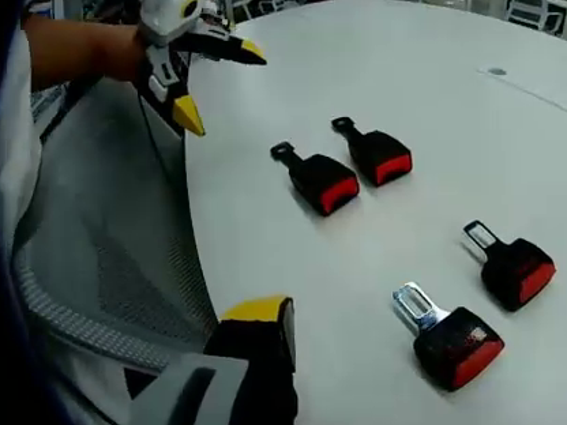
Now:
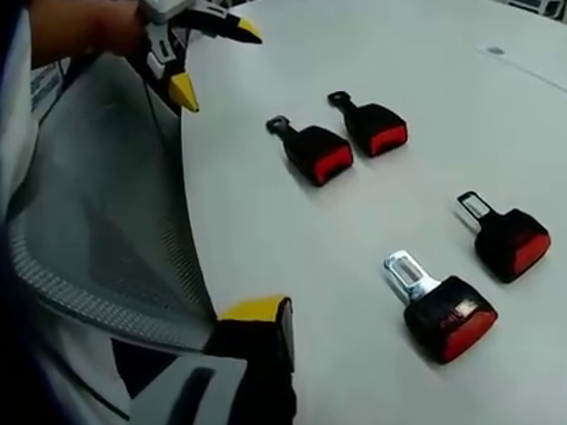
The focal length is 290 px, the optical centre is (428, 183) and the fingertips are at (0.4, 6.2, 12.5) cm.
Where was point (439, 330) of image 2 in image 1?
[448, 360]
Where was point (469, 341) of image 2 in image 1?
[477, 369]
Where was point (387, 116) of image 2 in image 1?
[392, 144]
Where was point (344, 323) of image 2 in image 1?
[353, 353]
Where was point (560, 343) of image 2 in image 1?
[564, 369]
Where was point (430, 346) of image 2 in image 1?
[438, 376]
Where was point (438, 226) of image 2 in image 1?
[444, 257]
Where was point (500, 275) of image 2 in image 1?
[506, 304]
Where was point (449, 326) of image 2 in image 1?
[457, 356]
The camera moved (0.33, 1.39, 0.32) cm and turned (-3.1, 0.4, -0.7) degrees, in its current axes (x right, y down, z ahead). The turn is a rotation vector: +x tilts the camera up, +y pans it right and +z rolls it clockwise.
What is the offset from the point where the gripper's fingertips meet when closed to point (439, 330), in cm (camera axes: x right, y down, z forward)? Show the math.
Same point in image 1: (448, 360)
Lens distortion: too large to triangulate
Estimated depth: about 16.7 cm
Right of the camera: about 0.7 cm
Down from the camera: about 9.3 cm
From the fingertips = (right, down, depth) - fingertips = (0.7, 9.3, 16.7) - (0.4, 6.2, 12.5) = (0.3, 3.1, 4.2) cm
Between the fingers? no
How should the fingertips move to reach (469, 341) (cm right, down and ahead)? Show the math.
Same point in image 1: (477, 369)
Lens distortion: too large to triangulate
Estimated depth: about 17.2 cm
Right of the camera: about 2.7 cm
Down from the camera: about 10.6 cm
From the fingertips = (right, down, depth) - fingertips = (2.7, 10.6, 17.2) - (0.4, 6.2, 12.5) = (2.3, 4.4, 4.7) cm
Between the fingers? no
